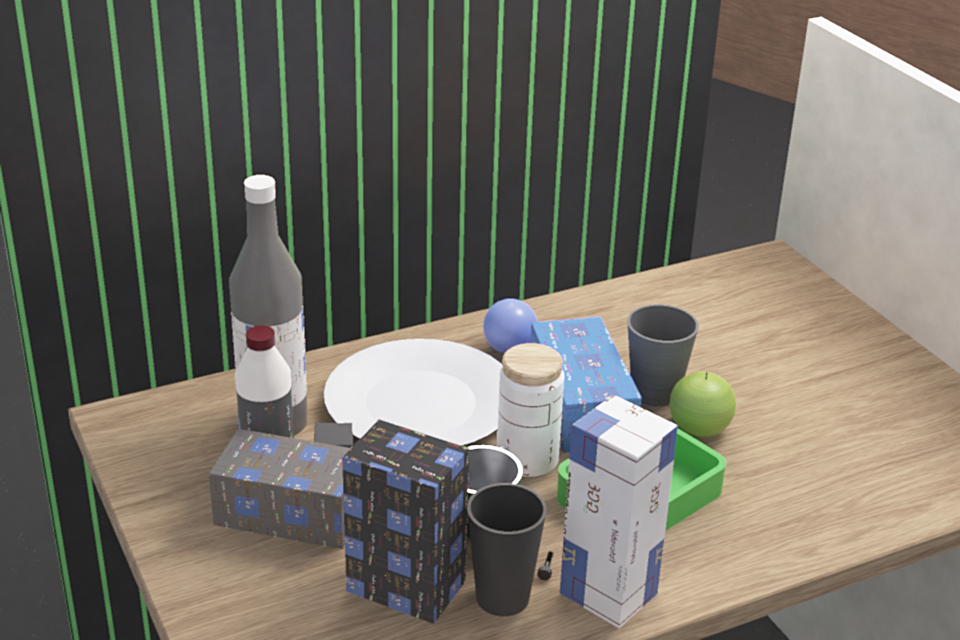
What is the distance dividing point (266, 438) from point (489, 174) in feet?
2.207

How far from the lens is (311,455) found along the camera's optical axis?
1493mm

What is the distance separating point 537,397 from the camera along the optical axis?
1517mm

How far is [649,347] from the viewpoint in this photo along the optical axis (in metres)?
1.646

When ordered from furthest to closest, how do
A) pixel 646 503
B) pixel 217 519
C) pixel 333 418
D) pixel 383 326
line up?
pixel 383 326, pixel 333 418, pixel 217 519, pixel 646 503

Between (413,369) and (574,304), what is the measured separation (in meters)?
0.259

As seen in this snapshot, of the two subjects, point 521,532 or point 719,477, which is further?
point 719,477

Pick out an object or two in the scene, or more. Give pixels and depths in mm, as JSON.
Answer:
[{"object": "bottle", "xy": [264, 386], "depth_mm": 1510}, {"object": "box", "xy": [616, 509], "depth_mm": 1325}]

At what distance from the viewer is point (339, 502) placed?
4.731 ft

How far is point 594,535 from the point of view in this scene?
1359 mm

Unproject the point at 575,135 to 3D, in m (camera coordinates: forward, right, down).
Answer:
(2.088, 0.136, -0.263)

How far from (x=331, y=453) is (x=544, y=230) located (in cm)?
74.7

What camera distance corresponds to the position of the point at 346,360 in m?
1.730

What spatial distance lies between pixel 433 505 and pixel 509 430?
0.254 m

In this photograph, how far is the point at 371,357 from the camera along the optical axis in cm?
174.2

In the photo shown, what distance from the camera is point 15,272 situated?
71.10 inches

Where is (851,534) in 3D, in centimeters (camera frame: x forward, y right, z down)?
(151.4, 38.4, 22.2)

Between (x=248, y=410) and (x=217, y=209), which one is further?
(x=217, y=209)
